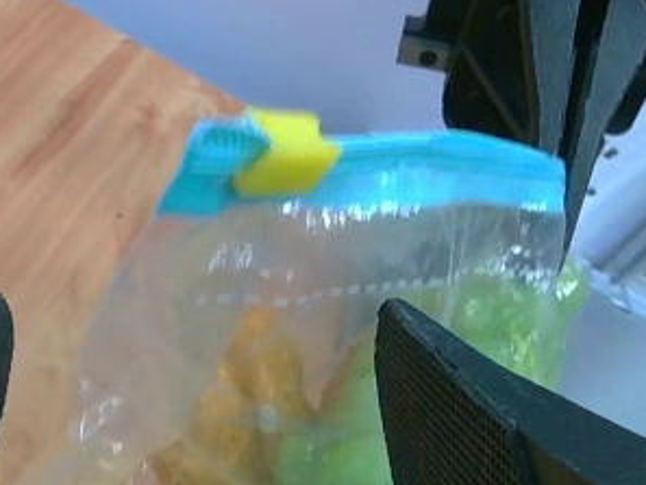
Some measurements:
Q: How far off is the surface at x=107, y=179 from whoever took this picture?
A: I'd say 61.1 cm.
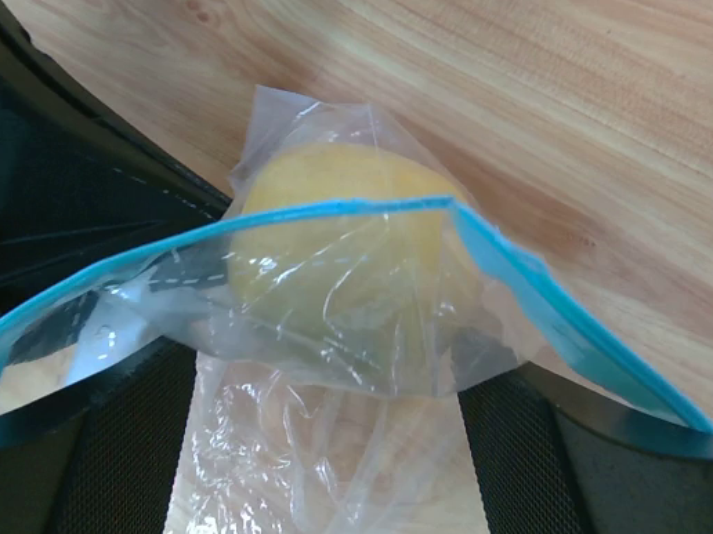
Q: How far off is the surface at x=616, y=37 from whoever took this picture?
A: I'd say 14.9 cm.
